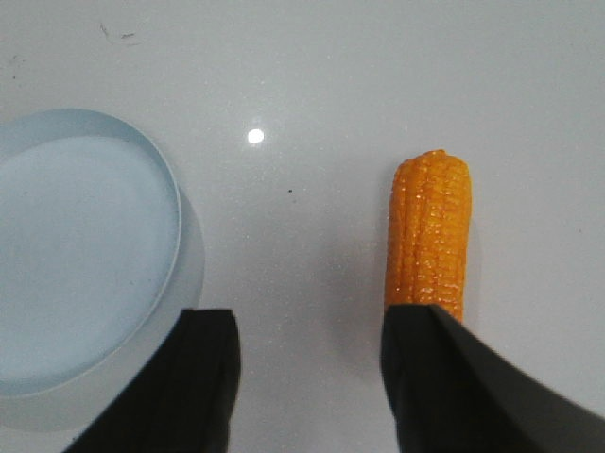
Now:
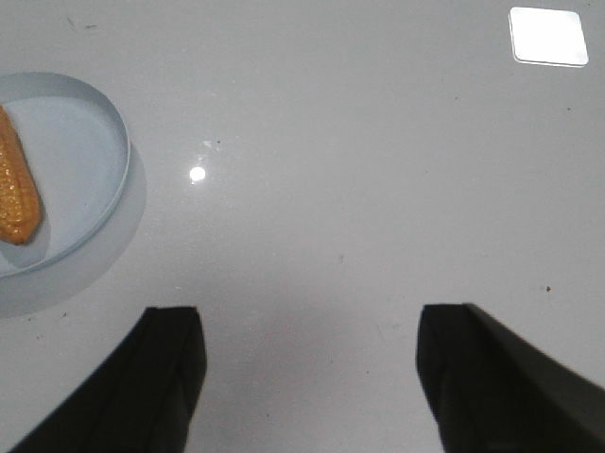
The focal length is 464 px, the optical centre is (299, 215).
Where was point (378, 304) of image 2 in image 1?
hidden
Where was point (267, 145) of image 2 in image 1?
[354, 195]
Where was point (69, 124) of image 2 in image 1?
[108, 172]
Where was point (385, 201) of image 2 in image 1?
[520, 277]
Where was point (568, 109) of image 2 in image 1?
out of view
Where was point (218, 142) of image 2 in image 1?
[290, 191]
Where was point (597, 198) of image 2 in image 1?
out of view
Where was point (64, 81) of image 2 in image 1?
[99, 118]
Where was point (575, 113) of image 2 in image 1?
out of view
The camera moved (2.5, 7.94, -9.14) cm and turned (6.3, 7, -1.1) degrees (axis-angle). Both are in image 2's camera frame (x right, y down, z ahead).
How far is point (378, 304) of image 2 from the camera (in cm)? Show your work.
Same point in image 1: hidden, so can't triangulate
Estimated depth ≈ 33.2 cm
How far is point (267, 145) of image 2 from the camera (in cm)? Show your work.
Same point in image 1: (354, 195)
Lens distortion: small
Without the rotation = (354, 195) rotated by (-6.3, -7, 1.1) degrees = (297, 247)
Shift in y = 247 − 145 = 102 px
Pixels from centre = 247 − 215 = 32 px
Depth = (focal length × move down − pixels from centre × move ahead) / shift = (464 × 7.94 − 32 × (-9.14)) / 102 = (3684.16 − (-292.48)) / 102 = 3976.64 / 102 = 39.0 cm
